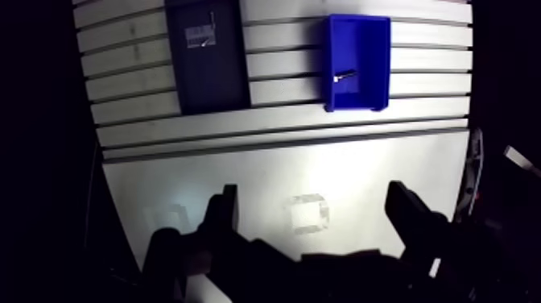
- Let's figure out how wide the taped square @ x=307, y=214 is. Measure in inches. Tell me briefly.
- Roughly 3.3 inches.
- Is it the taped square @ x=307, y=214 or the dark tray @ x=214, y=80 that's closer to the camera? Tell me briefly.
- The dark tray is nearer the lens.
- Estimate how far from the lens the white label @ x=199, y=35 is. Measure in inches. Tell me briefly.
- 19.7 inches.
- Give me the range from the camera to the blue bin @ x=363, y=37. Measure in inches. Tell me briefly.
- It's 19.9 inches away.
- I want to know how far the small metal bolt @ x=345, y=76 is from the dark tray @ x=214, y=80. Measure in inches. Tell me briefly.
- ~9.2 inches
